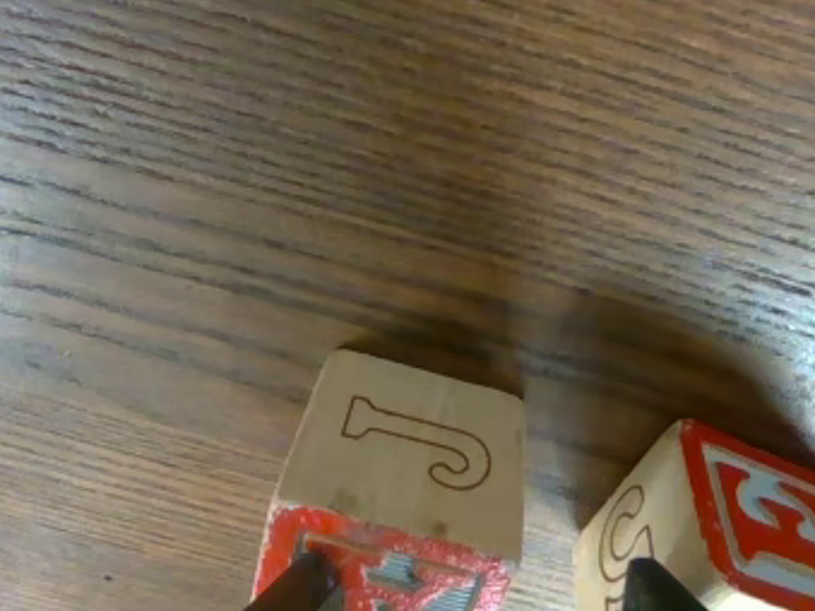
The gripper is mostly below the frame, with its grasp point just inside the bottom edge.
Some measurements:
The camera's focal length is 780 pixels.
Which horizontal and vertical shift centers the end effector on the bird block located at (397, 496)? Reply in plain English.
The alignment correction needed for the bird block located at (397, 496) in the gripper's own frame is 0.9 cm to the left and 1.2 cm up.
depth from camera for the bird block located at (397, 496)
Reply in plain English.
The camera's distance to the bird block located at (397, 496) comes out to 9.3 cm.
